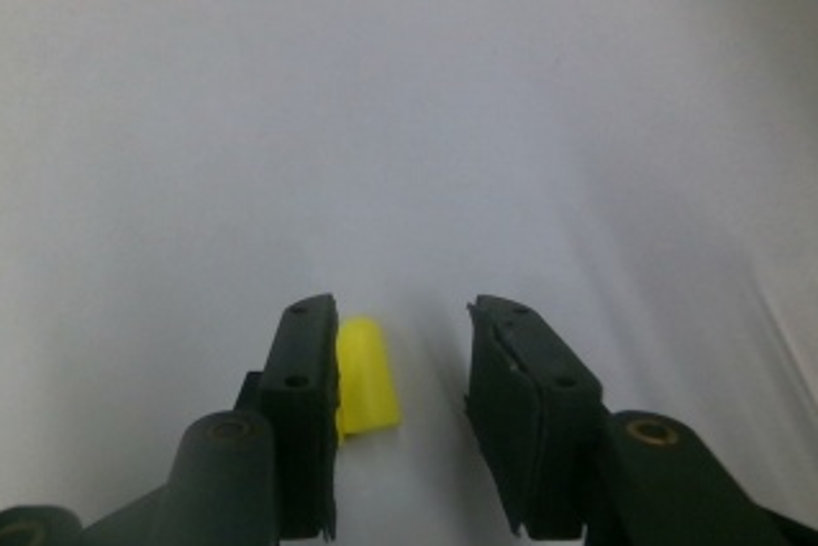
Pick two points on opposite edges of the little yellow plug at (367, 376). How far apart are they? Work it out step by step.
Physical span ≈ 2.4 cm
Edge pixels: (367, 319), (367, 429)
Span in pixels = 429 − 319 = 110 px
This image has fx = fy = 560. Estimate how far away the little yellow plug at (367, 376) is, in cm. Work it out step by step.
Distance = focal length × physical span / span in pixels = 560 × 2.4 / 110 = 12.2 cm
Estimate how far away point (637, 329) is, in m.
0.12
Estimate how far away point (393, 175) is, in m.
0.14
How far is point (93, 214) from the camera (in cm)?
13.8
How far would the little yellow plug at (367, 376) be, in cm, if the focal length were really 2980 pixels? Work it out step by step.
Distance = focal length × physical span / span in pixels = 2980 × 2.4 / 110 = 65.0 cm
